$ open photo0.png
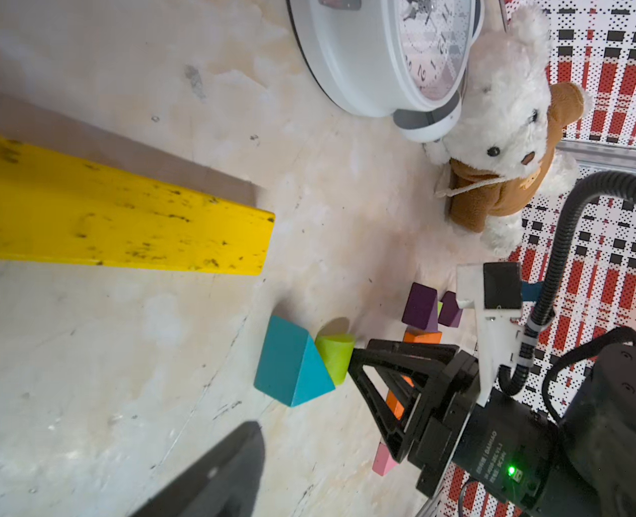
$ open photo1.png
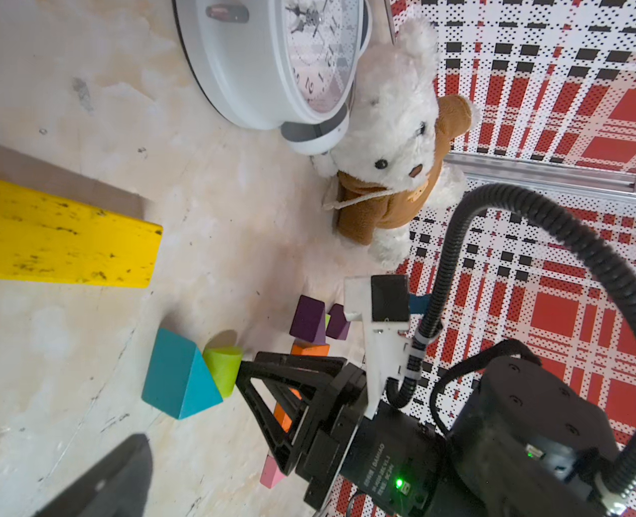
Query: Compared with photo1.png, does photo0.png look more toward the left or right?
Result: left
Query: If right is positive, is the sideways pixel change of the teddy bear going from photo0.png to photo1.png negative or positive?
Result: negative
